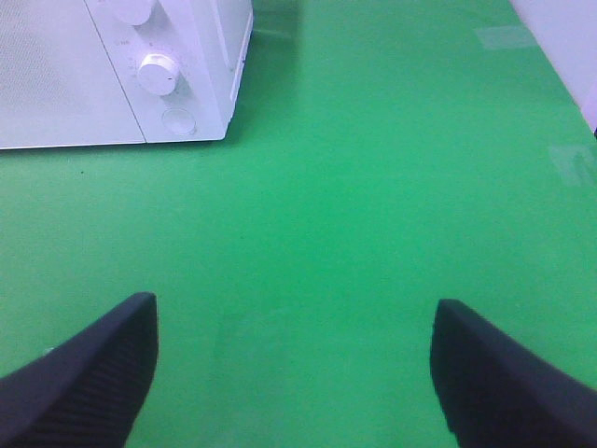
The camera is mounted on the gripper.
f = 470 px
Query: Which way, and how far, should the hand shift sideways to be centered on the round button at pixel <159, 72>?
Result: Maybe 12.4 centimetres left.
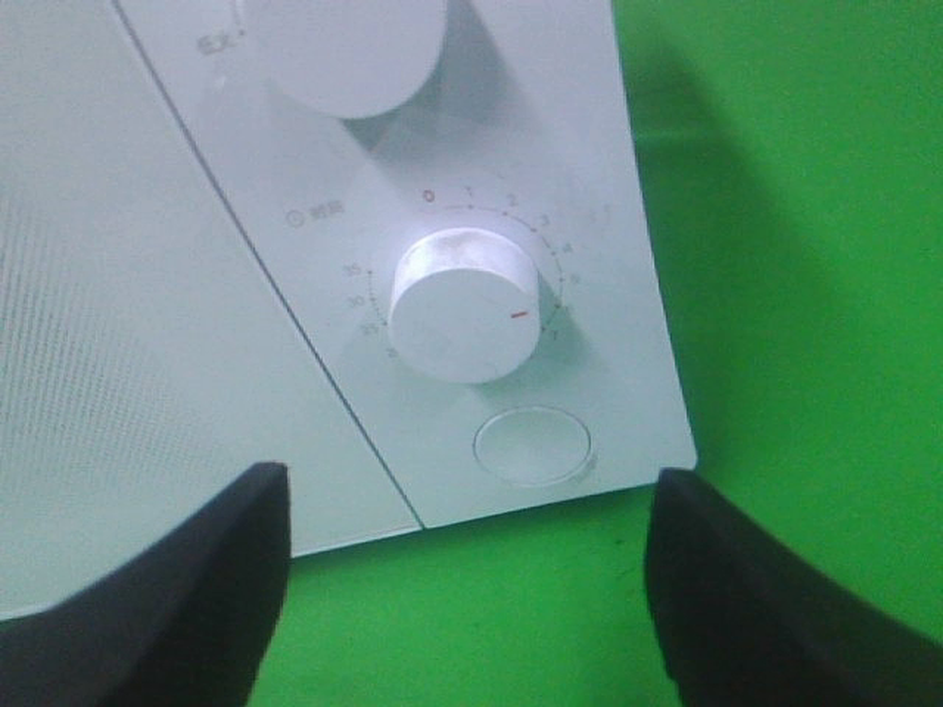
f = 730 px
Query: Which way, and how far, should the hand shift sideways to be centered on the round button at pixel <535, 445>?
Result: Maybe 2.0 centimetres right.
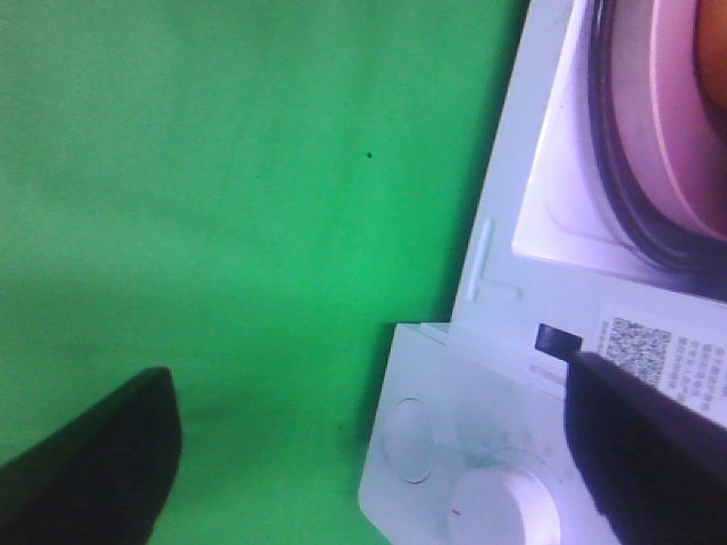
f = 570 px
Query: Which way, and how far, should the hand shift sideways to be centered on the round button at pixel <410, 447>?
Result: Maybe 2.0 centimetres right.
